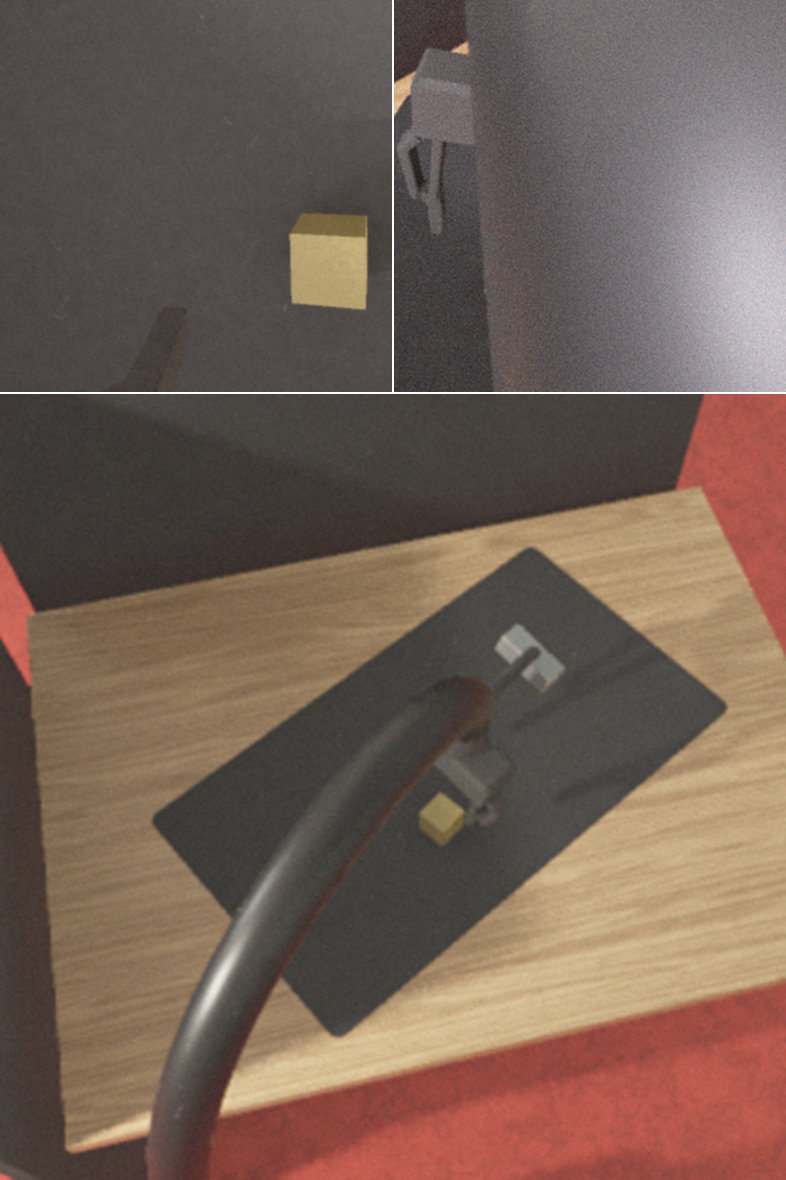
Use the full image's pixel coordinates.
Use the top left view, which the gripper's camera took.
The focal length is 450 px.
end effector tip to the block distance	2.2 inches
